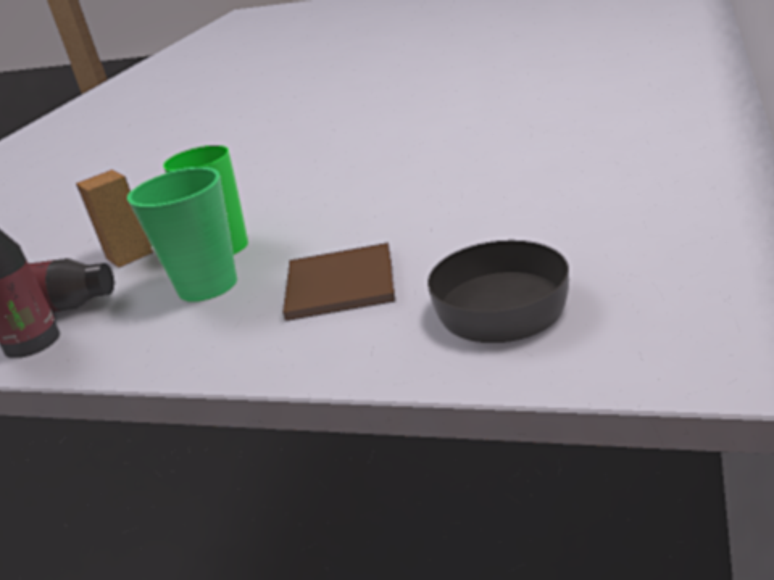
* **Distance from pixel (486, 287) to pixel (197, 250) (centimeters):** 24.5 cm
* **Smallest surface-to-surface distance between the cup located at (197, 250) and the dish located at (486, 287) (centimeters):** 19.3 cm
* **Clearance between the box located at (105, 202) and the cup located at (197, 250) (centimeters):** 7.8 cm
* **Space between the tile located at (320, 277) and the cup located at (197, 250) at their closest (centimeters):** 4.9 cm
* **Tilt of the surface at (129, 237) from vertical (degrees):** 0°
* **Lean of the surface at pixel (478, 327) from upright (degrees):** 9°
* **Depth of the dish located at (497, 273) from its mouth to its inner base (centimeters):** 2.7 cm
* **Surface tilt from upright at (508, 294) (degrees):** 90°
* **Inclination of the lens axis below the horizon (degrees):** 30°
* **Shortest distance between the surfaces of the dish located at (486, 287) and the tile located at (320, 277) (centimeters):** 3.7 cm
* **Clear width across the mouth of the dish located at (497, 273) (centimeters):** 10.3 cm
